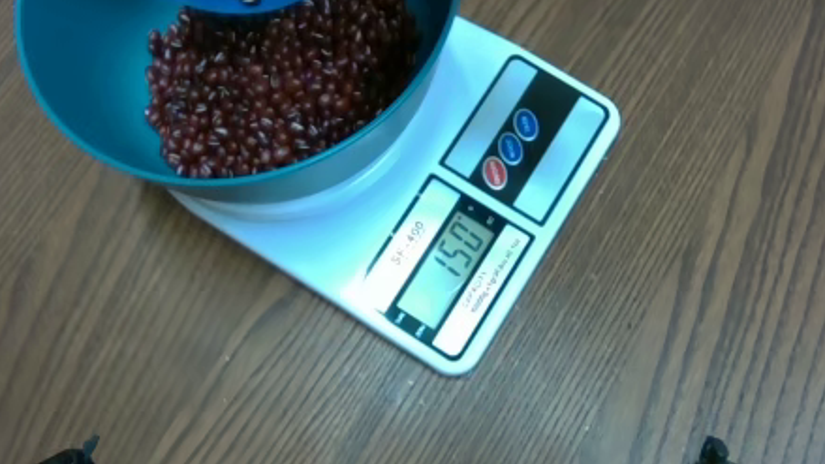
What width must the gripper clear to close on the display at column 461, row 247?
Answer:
2.1 centimetres.
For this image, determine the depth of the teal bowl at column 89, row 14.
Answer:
25.6 centimetres.
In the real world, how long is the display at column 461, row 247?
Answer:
5.1 centimetres.
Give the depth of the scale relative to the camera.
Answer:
27.7 centimetres.
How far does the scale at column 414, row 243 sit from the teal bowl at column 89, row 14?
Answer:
16.9 centimetres.
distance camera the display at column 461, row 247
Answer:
27.6 centimetres.
